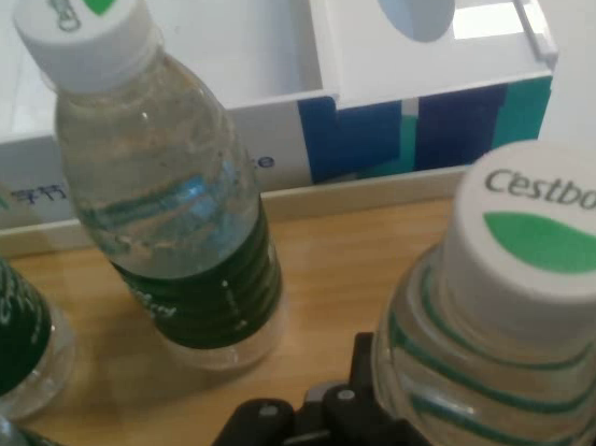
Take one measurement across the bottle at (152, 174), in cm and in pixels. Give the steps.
Actual span ≈ 5.7 cm
Edge pixels: (71, 200), (242, 146)
Apparent span = √((242 - 71)² + (200 - 146)²) = 179 px
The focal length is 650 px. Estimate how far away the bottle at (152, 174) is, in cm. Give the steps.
Depth = focal length × actual span / apparent span = 650 × 5.7 / 179 = 20.7 cm
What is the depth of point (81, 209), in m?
0.206
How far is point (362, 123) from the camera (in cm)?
30.7
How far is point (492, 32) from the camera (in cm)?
31.2
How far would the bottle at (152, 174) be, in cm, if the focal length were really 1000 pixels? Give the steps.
Depth = focal length × actual span / apparent span = 1000 × 5.7 / 179 = 31.8 cm
